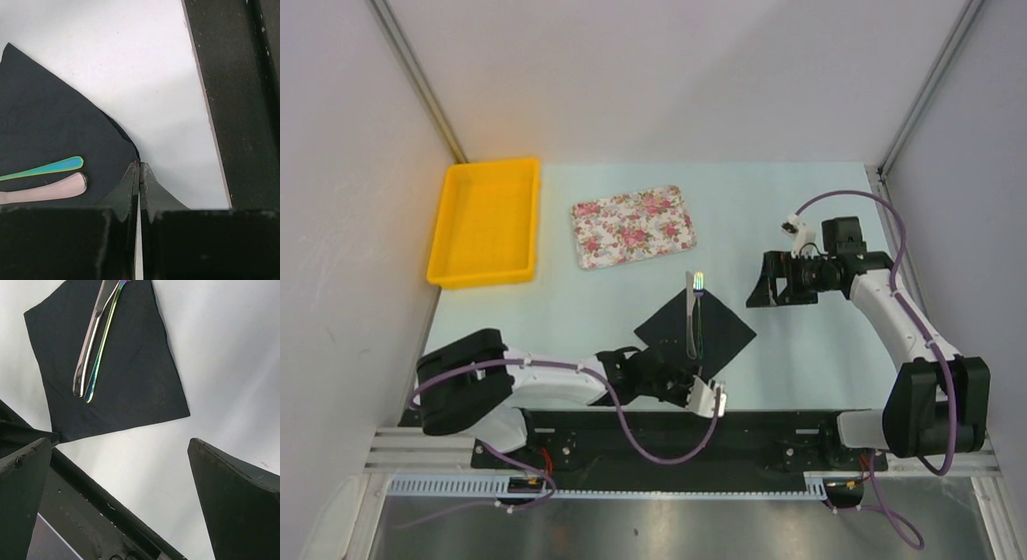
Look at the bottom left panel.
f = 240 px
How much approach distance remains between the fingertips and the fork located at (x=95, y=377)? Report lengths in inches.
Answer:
~6 inches
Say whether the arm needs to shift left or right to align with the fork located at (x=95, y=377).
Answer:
left
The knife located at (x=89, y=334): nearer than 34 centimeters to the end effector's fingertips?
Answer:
yes
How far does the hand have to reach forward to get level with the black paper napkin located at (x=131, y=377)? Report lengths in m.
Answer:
~0.13 meters
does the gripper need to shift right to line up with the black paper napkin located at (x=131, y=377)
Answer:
yes
